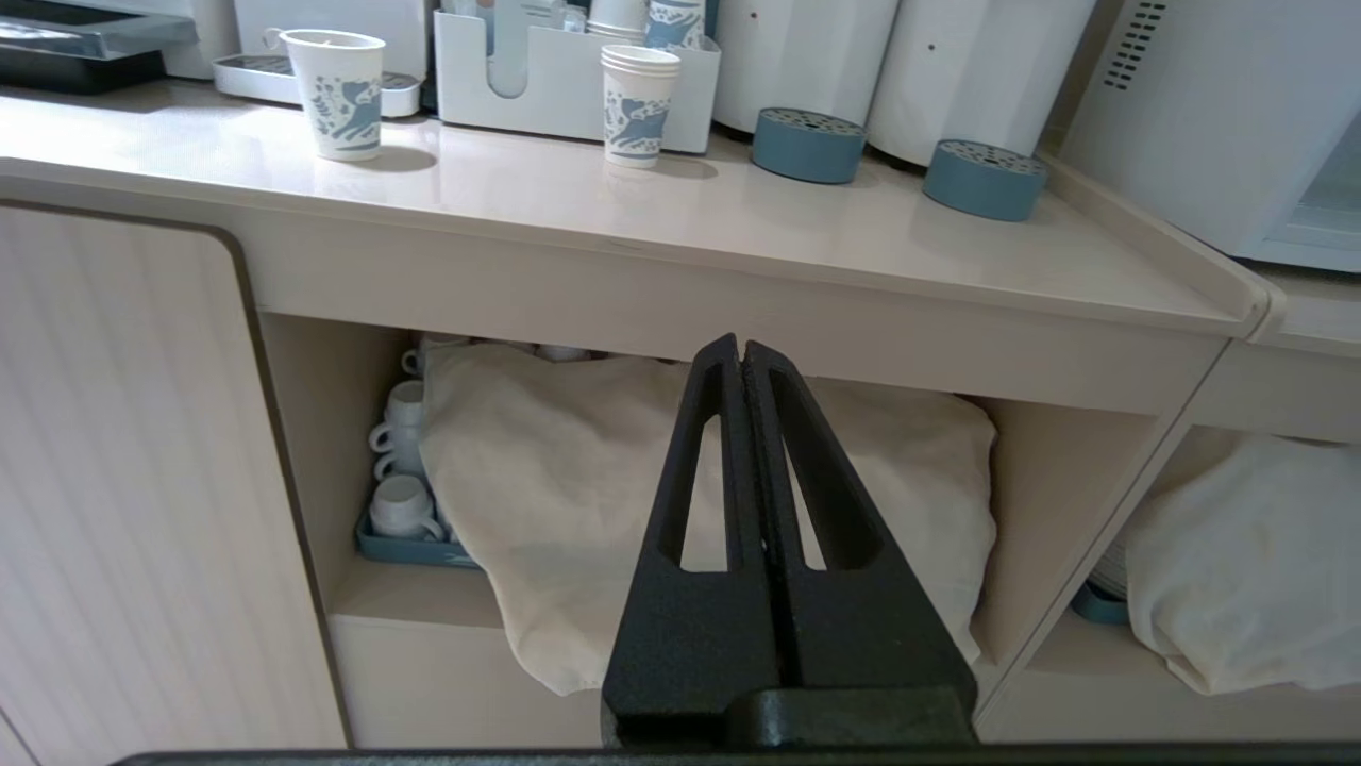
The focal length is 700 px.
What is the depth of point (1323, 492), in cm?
83.4
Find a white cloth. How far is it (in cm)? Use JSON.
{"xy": [545, 439], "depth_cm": 81.4}
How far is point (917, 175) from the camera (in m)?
0.829
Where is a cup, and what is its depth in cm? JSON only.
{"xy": [404, 506], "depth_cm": 83.2}
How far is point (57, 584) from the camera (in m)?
0.718
